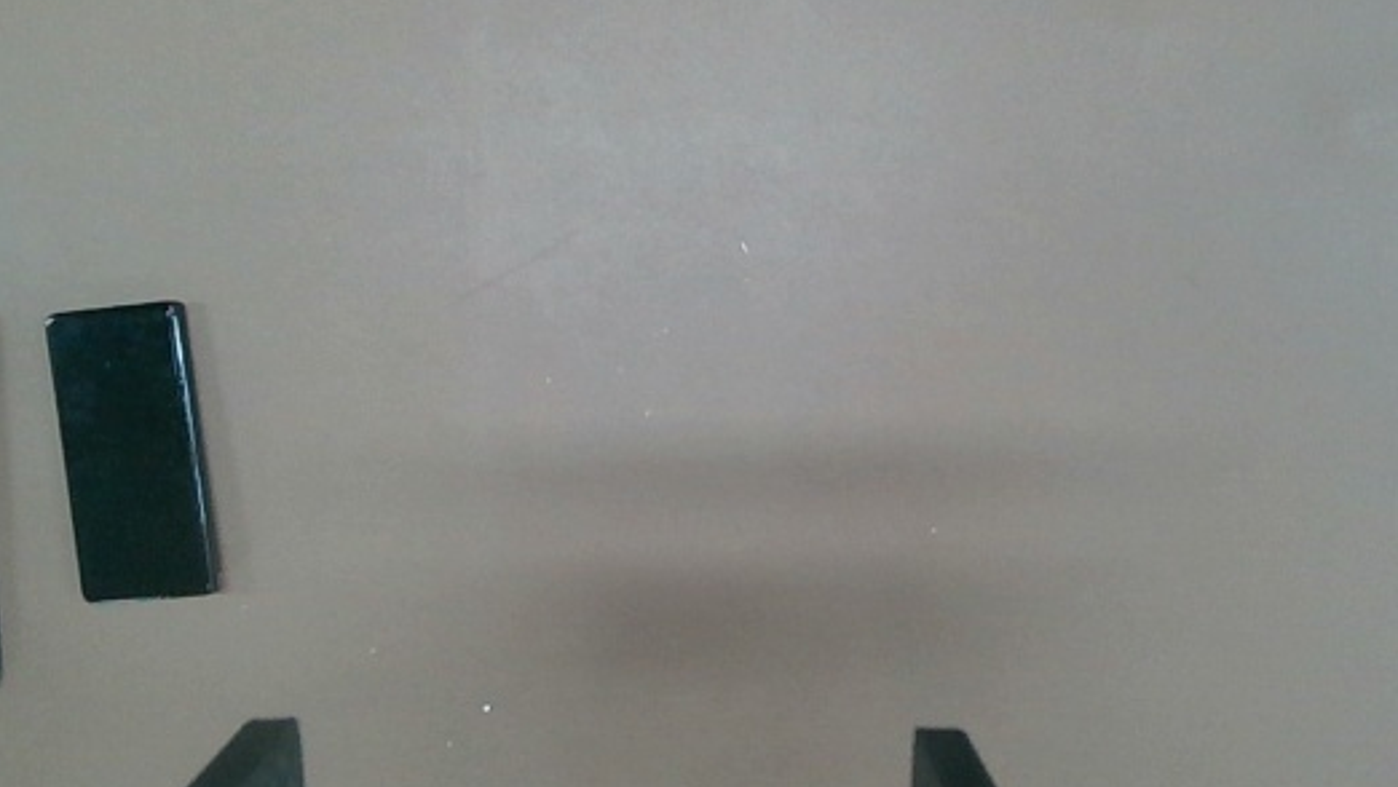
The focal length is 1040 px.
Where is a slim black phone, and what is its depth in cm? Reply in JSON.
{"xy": [119, 357], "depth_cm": 53.9}
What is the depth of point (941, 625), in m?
0.553
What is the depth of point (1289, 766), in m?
0.556
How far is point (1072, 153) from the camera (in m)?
0.530
